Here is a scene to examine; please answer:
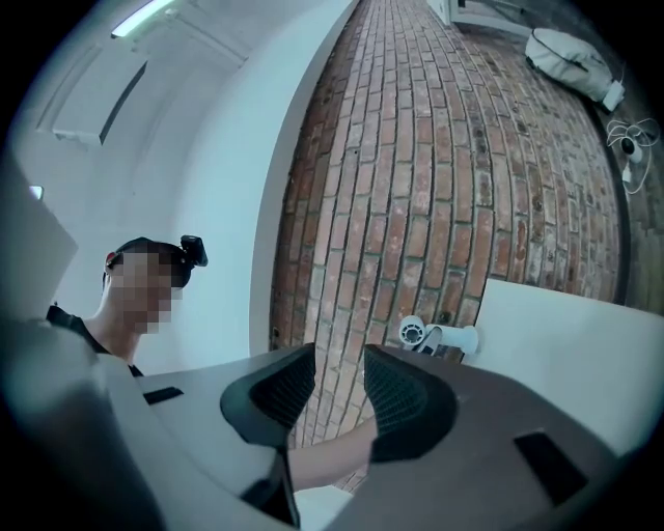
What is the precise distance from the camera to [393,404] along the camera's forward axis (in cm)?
6.9

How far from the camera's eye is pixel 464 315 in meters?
0.326

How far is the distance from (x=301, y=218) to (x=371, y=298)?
0.371 meters

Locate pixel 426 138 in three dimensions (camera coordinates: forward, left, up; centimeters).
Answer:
(35.3, -27.9, 38.3)

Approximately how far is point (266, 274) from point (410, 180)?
21.65 inches

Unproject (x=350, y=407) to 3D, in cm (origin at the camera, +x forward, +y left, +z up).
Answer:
(46.7, -6.1, -52.8)

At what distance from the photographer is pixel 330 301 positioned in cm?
50.4

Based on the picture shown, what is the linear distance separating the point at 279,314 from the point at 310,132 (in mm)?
778

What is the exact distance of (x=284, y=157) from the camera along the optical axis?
49.2 cm

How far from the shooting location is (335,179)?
493 millimetres

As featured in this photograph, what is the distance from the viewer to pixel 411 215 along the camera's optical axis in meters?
0.390

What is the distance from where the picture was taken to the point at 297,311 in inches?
22.27

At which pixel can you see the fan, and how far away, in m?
(436, 334), 0.280 m

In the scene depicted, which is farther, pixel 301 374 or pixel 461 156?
pixel 461 156

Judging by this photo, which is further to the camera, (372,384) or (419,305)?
(419,305)

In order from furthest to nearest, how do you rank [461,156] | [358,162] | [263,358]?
[358,162] > [461,156] > [263,358]

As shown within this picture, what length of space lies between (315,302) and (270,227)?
0.303 m

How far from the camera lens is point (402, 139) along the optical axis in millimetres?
387
